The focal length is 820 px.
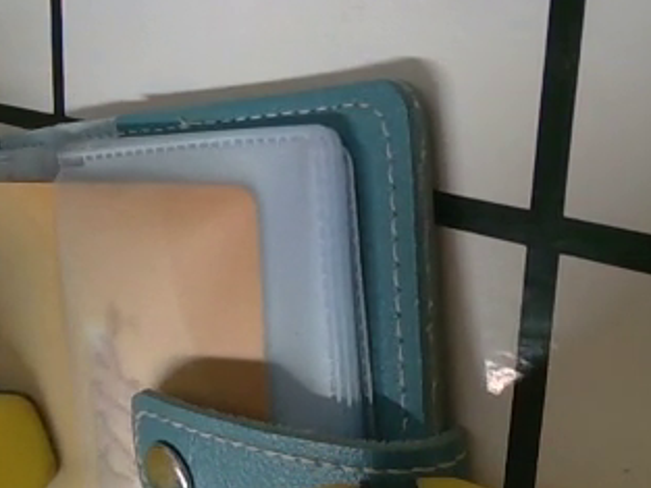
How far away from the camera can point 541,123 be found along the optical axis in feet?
0.275

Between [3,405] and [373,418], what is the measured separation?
0.218 ft

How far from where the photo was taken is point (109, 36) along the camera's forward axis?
0.136 metres

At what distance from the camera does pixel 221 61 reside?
11.8 cm

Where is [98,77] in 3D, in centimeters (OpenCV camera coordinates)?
(-3.8, -2.8, 14.0)

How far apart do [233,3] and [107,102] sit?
37mm

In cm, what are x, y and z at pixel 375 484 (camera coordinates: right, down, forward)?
(0.6, 2.7, 9.4)

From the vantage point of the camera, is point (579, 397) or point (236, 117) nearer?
point (579, 397)

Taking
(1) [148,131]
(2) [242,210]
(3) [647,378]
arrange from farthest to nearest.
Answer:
(1) [148,131] > (2) [242,210] > (3) [647,378]

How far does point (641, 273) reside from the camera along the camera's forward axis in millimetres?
79

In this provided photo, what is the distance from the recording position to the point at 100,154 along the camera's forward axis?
0.410 ft

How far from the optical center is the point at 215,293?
0.109 meters

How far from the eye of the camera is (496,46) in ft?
0.283

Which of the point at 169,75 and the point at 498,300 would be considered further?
the point at 169,75

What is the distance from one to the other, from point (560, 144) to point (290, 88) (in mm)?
40

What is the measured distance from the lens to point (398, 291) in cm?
9.4

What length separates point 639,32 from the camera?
0.247ft

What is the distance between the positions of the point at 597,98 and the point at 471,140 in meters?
0.016

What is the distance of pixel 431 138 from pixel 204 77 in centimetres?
4.2

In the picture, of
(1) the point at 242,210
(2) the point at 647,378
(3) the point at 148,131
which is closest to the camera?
(2) the point at 647,378

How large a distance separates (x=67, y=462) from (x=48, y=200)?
0.043 metres

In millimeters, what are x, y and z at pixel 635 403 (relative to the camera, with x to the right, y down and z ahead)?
(31, 16, 82)

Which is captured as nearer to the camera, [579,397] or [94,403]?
[579,397]
